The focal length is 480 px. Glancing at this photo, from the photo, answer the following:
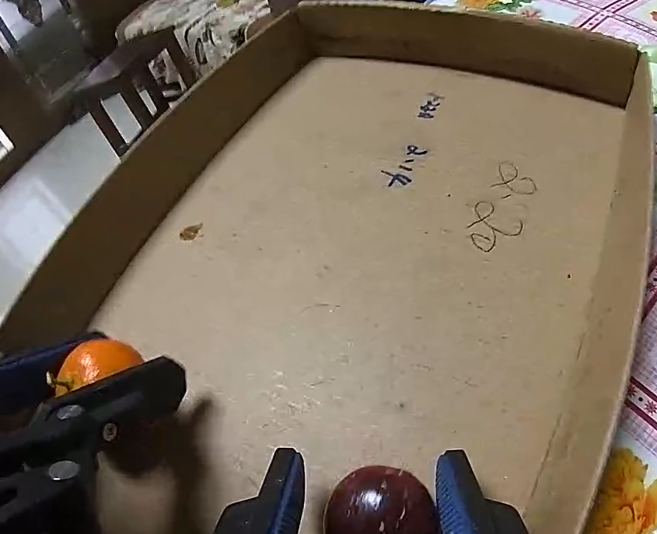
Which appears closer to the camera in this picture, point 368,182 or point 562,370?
point 562,370

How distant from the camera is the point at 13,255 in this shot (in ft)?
6.294

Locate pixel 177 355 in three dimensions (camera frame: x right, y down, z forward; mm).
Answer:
(-58, 32, 175)

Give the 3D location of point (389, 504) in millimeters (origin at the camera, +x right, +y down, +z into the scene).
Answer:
(14, 57, 105)

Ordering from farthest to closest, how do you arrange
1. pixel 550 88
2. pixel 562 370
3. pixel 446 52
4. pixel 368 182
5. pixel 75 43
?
pixel 75 43
pixel 446 52
pixel 550 88
pixel 368 182
pixel 562 370

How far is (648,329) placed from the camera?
0.455ft

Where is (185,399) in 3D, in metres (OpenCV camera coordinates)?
(-0.052, 0.046, 0.162)

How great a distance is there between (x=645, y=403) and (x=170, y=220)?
0.707 ft

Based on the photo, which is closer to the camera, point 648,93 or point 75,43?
point 648,93

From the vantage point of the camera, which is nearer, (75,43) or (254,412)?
(254,412)

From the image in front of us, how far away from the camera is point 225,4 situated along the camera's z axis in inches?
66.41

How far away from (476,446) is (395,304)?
0.186 ft

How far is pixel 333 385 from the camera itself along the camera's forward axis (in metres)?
0.151

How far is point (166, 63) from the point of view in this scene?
194.0 cm

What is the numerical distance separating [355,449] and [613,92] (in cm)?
21.4

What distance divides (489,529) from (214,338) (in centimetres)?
12.4

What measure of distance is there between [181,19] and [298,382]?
6.721 ft

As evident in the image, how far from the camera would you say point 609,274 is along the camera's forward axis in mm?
141

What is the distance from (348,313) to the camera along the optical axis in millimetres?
166

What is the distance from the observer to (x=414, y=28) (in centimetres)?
24.5

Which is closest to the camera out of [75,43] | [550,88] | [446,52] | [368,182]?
[368,182]

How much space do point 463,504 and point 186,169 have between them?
0.206m

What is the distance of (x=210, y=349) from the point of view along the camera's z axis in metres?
0.172
